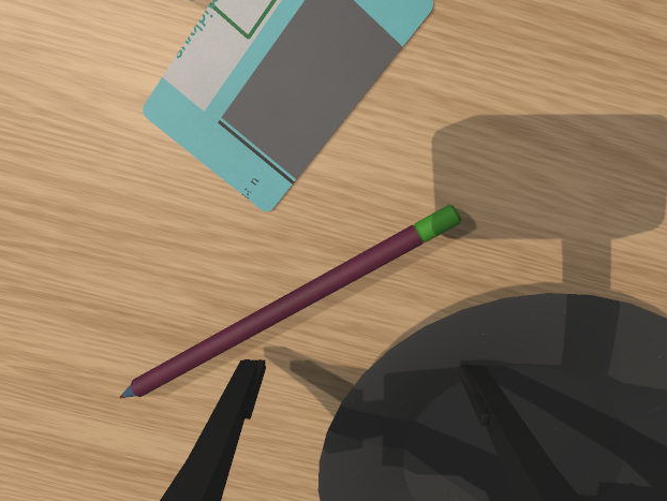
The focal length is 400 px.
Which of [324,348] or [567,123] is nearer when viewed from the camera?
[567,123]

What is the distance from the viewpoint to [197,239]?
0.14m

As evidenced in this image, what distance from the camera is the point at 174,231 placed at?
143 mm

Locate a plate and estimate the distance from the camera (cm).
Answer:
(553, 379), 15.3 cm

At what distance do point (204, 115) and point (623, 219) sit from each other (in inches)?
5.86

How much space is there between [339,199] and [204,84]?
58mm

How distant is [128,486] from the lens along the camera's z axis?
0.18 m

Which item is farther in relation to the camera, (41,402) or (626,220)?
(41,402)

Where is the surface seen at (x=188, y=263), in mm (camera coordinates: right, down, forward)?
(-54, 5, 147)

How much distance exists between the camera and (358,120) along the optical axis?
131 mm

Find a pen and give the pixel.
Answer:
(297,300)

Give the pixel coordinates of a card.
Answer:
(278, 78)

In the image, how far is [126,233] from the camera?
144 mm

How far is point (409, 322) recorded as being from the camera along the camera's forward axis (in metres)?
0.15

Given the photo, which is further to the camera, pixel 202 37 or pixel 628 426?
pixel 628 426

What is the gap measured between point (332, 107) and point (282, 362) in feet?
0.32

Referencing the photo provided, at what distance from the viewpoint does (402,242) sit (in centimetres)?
13.5

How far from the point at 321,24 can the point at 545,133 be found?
8.1 cm

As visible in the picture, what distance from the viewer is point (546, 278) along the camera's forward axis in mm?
146

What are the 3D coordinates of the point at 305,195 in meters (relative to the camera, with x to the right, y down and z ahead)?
(-0.010, -0.019, 0.139)
